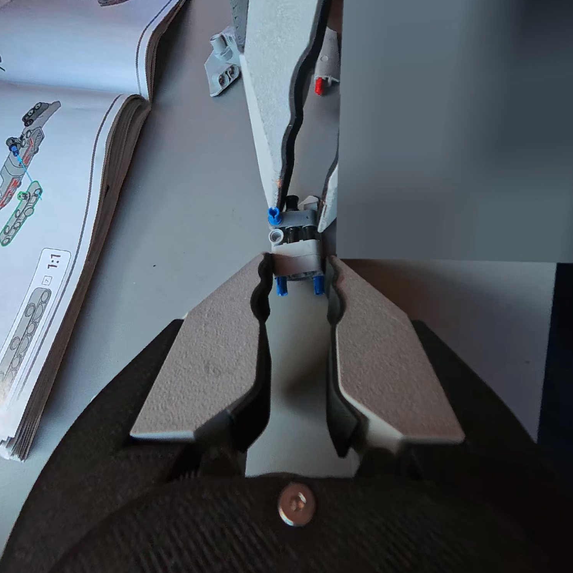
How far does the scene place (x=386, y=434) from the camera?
63mm

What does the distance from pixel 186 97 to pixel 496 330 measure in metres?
0.21

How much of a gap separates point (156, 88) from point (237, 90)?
5.2 cm

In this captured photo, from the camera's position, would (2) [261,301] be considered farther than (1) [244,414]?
Yes

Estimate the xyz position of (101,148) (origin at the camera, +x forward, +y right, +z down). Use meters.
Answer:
(0.163, -0.093, -0.070)

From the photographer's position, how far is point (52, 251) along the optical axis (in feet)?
0.54

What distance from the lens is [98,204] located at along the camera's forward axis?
0.16m

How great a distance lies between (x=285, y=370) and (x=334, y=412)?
2.81 inches

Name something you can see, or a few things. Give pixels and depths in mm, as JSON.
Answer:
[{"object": "instruction book", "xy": [30, 198], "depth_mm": 171}, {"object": "grey block", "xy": [297, 258], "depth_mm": 140}, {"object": "blue peg", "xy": [274, 216], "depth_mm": 143}]

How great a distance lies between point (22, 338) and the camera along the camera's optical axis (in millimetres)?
155

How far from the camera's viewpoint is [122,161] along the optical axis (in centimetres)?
17.7

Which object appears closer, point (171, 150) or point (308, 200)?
point (308, 200)

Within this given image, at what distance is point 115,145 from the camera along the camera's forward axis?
17.0 cm

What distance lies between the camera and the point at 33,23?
19.3cm

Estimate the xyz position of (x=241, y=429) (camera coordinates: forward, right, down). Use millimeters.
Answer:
(71, -10, 33)

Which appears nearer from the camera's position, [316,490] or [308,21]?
[316,490]

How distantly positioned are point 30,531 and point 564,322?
0.27m

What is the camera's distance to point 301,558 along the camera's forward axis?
0.04 metres
